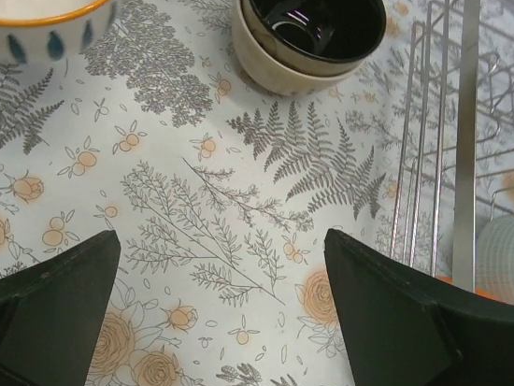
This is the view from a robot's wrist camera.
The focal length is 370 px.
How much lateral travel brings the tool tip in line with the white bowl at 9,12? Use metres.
left: 0.121 metres
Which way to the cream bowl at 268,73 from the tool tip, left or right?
right
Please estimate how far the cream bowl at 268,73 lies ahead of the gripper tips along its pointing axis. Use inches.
~6.6 inches
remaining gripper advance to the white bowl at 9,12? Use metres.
~0.129 metres
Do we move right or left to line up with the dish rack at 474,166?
right
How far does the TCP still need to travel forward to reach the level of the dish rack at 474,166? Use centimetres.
~7.3 centimetres
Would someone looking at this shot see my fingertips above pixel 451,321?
yes
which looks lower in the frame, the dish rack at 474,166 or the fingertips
the fingertips
